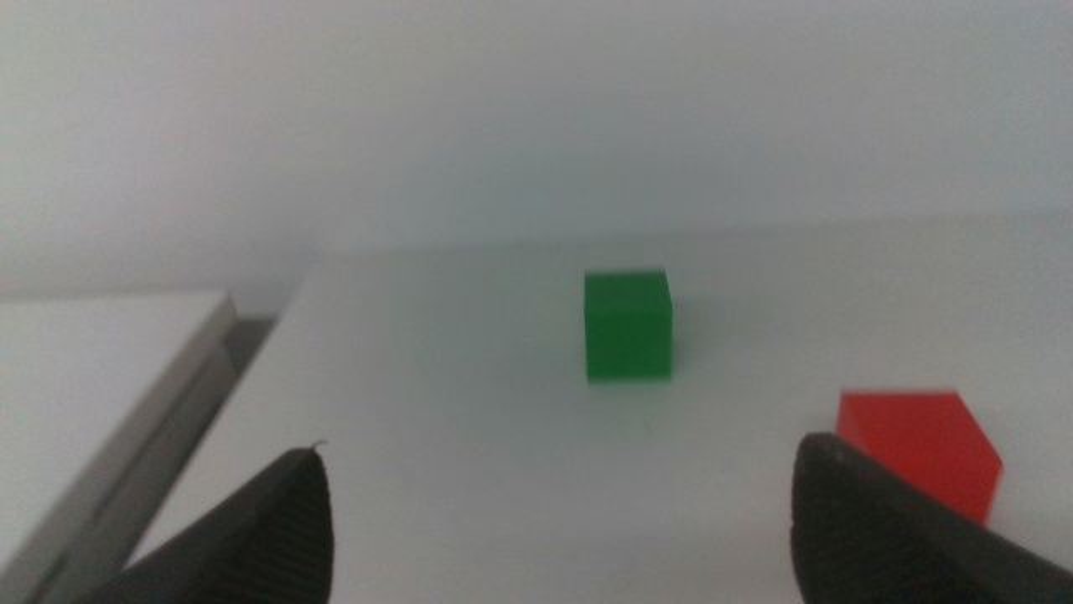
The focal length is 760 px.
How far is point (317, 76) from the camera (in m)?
0.586
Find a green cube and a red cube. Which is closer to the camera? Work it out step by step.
Green cube: pixel (627, 296), depth ≈ 45.4 cm
Red cube: pixel (914, 428), depth ≈ 33.3 cm
Depths: 33.3 < 45.4
Closer to the camera: red cube
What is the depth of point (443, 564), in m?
0.345
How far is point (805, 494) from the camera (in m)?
0.113
